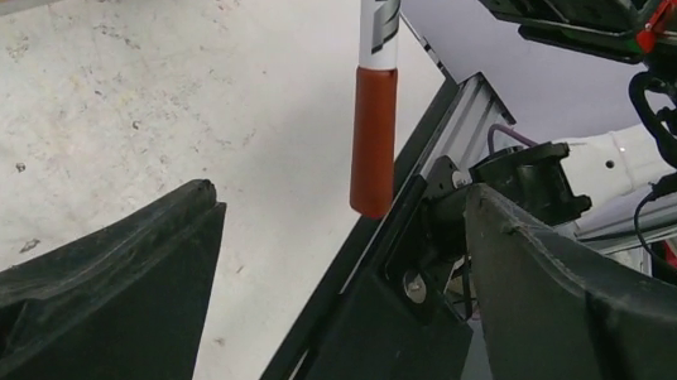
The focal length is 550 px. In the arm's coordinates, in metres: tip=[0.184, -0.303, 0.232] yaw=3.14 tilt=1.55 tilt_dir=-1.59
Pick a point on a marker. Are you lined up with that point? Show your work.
Marker: pixel (385, 91)
Spot straight below the gripper: (339, 192)
Offset right in the image: about -0.010 m, ignoring height (the point only appears right of the landing spot because of the viewpoint)
Offset up in the image: about 0.014 m
Image right, in the arm's axes = (cos(yaw), sin(yaw)) = (cos(3.14), sin(3.14)) = (-1.000, 0.002)
Image up, in the arm's axes = (-sin(yaw), cos(yaw)) = (-0.002, -1.000)
Move = offset right * image right + offset up * image up = -0.010 * (-1.000, 0.002) + 0.014 * (-0.002, -1.000) = (0.010, -0.014) m
Goal = tip + move = (0.184, -0.303) + (0.010, -0.014) = (0.194, -0.317) m
Distance to move = sqrt(0.010^2 + (-0.014)^2) = 0.017 m
Lined up (within 0.02 m)? 0.017 < 0.02, so yes
